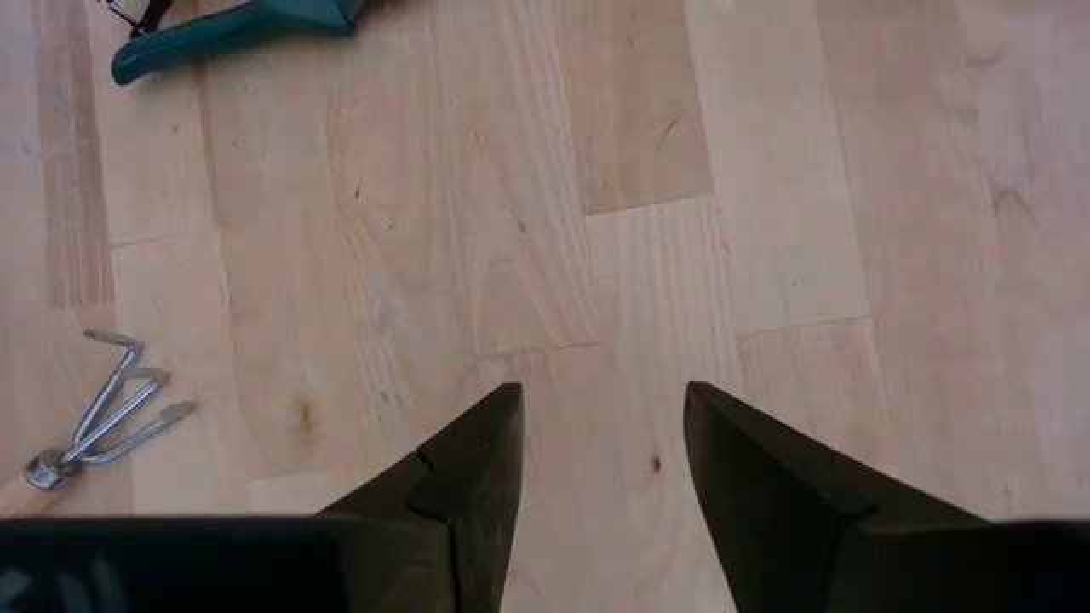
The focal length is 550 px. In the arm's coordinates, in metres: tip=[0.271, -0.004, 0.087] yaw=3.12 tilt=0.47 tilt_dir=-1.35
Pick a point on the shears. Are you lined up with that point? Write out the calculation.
Shears: pixel (239, 34)
Going straight down, the gripper lands at: (608, 387)
Offset right in the image ≈ -0.141 m
Offset up in the image ≈ 0.134 m
Image right, in the arm's axes = (cos(yaw), sin(yaw)) = (cos(3.12), sin(3.12)) = (-1.000, 0.022)
Image up, in the arm's axes = (-sin(yaw), cos(yaw)) = (-0.022, -1.000)
Move = offset right × image right + offset up × image up = -0.141 × (-1.000, 0.022) + 0.134 × (-0.022, -1.000) = (0.138, -0.137) m
New position = tip + move = (0.271, -0.004) + (0.138, -0.137) = (0.409, -0.141) m
Length of the move = √(0.138² + (-0.137)²) = 0.194 m
Lined up (within 0.02 m)? 0.194 ≥ 0.02, so no
